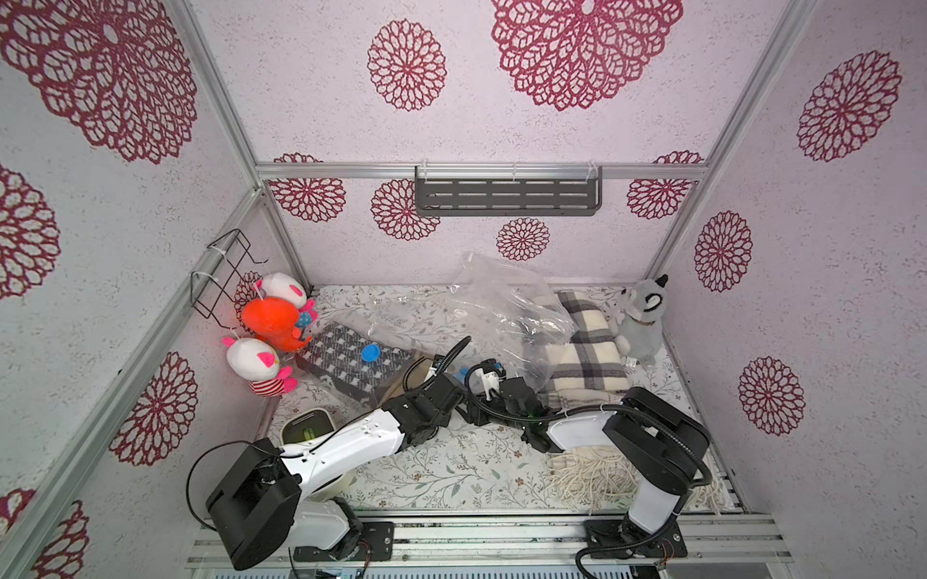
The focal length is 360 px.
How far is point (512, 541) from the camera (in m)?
0.77
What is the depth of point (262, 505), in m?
0.41
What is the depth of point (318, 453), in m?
0.47
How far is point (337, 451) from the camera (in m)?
0.49
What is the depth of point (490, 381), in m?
0.82
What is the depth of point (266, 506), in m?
0.41
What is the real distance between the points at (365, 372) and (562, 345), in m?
0.55
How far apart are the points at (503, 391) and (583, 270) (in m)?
0.69
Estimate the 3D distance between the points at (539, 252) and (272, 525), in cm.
101.7
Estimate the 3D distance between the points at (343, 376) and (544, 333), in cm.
54.8
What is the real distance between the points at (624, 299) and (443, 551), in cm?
76.4
